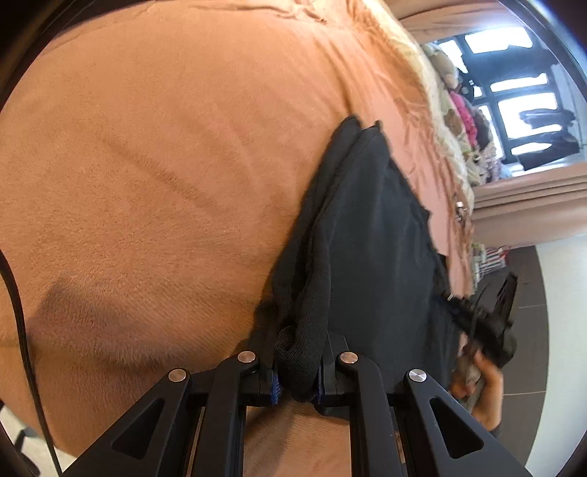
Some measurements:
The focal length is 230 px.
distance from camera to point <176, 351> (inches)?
Looks like 3.2 in.
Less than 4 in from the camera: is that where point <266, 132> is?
No.
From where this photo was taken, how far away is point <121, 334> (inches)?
That's 2.6 in.
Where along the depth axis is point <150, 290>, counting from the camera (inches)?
3.1 in, roughly.
